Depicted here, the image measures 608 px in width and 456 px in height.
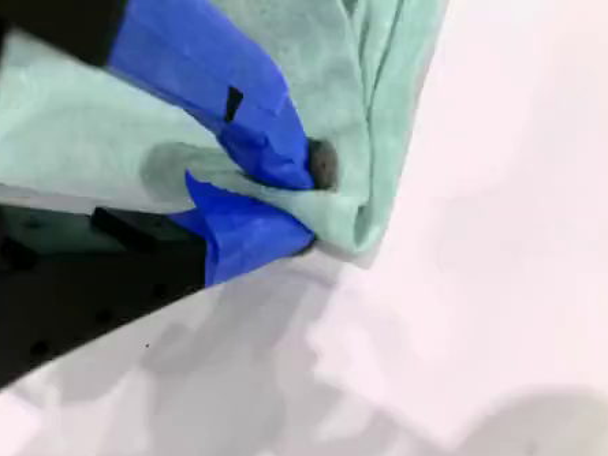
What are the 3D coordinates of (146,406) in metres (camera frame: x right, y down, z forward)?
(-0.040, 0.051, 0.159)

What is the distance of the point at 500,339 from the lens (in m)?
0.113

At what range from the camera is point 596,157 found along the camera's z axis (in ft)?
0.354

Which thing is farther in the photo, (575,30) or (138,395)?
(138,395)

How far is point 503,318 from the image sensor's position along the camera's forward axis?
0.113 meters

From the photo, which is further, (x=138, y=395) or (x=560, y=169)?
(x=138, y=395)

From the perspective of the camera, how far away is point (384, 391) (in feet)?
0.407

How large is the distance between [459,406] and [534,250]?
37 mm

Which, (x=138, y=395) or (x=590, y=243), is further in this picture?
(x=138, y=395)

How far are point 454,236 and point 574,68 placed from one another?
43 mm

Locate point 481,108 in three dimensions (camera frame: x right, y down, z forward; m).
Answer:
(0.038, -0.028, 0.121)

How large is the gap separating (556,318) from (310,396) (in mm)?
58

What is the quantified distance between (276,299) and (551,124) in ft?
0.247

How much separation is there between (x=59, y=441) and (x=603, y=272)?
150 mm

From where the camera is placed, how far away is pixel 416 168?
127mm

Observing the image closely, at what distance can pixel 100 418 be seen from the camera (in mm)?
167

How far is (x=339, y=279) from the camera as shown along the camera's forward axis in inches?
5.25

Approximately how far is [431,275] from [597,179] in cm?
3.9

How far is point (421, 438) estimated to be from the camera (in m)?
0.119

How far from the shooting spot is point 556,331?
107mm

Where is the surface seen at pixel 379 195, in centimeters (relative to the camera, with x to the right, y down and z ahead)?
(1.6, -0.7, 12.2)
